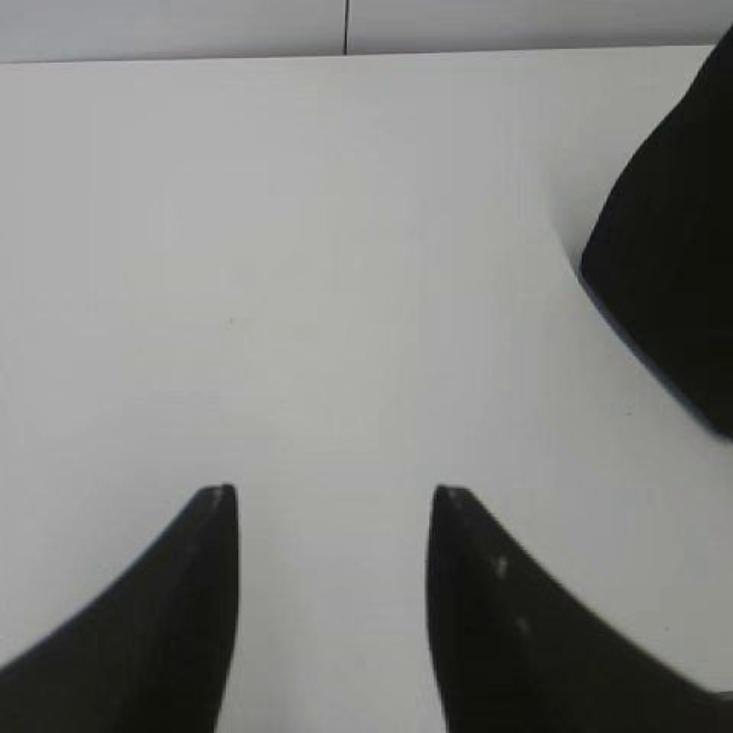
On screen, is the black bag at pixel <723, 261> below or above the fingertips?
In the image, the black bag at pixel <723, 261> is above the fingertips.
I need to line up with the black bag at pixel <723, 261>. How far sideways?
That's 0.192 meters right.
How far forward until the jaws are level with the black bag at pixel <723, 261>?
0.260 meters forward.
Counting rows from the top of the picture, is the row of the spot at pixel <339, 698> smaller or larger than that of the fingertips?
The row number is larger for the spot at pixel <339, 698>.
